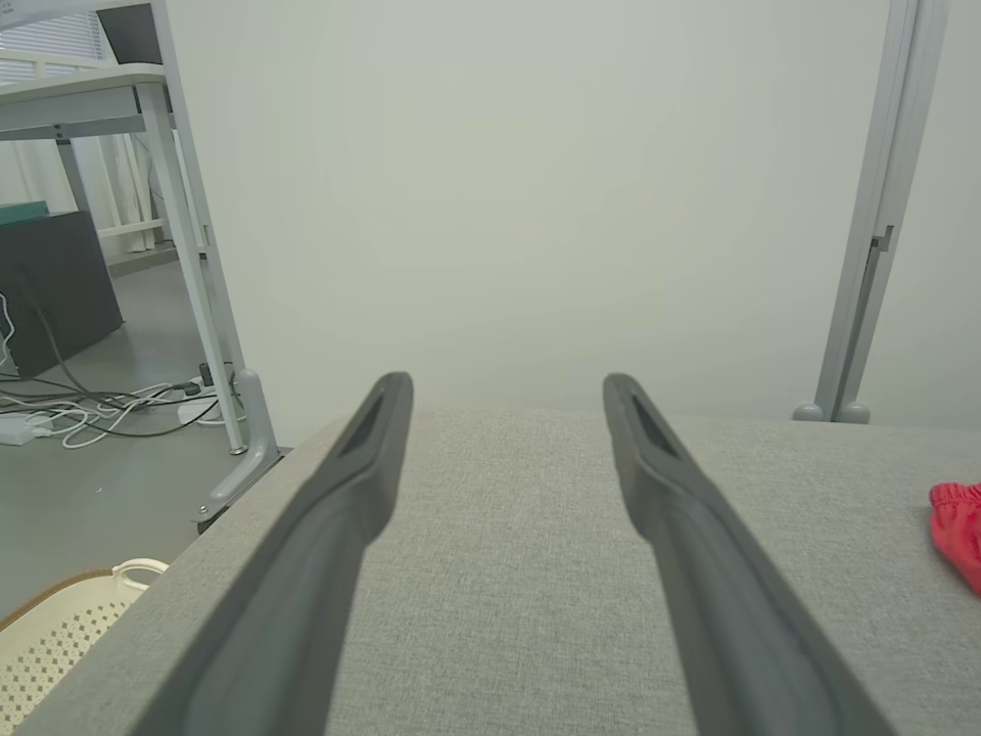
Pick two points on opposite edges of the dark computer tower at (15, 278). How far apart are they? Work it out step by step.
Physical span ~ 43.4 cm
Edges: (0, 227), (44, 370)
Span in the image = sqrt((44 - 0)**2 + (370 - 227)**2) = 150 px
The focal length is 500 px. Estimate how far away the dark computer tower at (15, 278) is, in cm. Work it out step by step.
Distance = focal length * physical span / span in the image = 500 * 43.4 / 150 = 144.7 cm
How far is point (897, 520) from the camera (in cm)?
31.9
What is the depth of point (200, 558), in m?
0.341
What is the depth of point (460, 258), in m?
0.743
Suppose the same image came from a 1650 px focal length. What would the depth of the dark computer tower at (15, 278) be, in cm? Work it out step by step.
Distance = focal length * physical span / span in the image = 1650 * 43.4 / 150 = 477.4 cm
